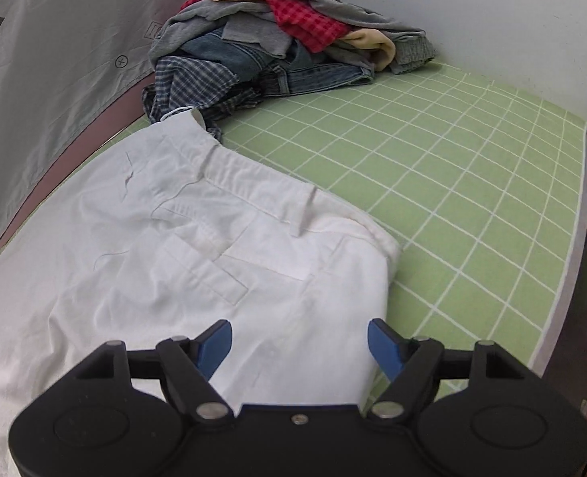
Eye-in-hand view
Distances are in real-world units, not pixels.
The estimated distance from the spot at column 393, row 116 to the spot at column 494, row 255 is 221mm.
Between the spot at column 378, row 87 and the spot at column 393, row 116, the one closer to the camera is the spot at column 393, row 116.
The distance between the camera and the spot at column 153, row 273 comes out to 218mm.
